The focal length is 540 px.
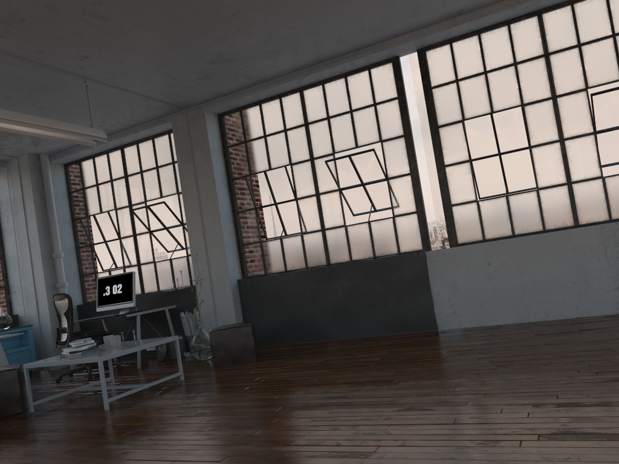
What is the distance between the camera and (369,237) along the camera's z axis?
21.1 feet

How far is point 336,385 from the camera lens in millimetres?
4057

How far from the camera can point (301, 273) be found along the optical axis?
667 cm

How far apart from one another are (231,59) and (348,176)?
1.87 m

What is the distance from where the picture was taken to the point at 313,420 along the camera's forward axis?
3231 millimetres

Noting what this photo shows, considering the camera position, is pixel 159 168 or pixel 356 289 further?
pixel 159 168

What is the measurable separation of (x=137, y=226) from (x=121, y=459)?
5421 mm

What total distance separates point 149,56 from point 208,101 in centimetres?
163

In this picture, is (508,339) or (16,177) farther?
(16,177)

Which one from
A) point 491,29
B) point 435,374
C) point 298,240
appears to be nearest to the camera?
point 435,374

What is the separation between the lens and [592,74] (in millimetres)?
5359

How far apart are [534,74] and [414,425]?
427cm

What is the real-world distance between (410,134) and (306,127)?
1341mm

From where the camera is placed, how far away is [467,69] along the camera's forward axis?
588cm

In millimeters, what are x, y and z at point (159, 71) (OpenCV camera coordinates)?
(-1626, -1899, 5800)

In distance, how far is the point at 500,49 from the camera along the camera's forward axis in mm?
5727

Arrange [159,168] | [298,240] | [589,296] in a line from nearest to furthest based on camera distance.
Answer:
[589,296] → [298,240] → [159,168]

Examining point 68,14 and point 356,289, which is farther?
point 356,289

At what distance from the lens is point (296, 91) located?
6.77 meters

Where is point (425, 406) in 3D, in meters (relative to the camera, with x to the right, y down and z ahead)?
(0.68, 0.94, 3.14)

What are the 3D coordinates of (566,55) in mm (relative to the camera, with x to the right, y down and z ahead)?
(2612, -1952, 5455)

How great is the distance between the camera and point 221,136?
23.9ft

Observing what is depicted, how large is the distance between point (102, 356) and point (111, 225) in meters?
4.08
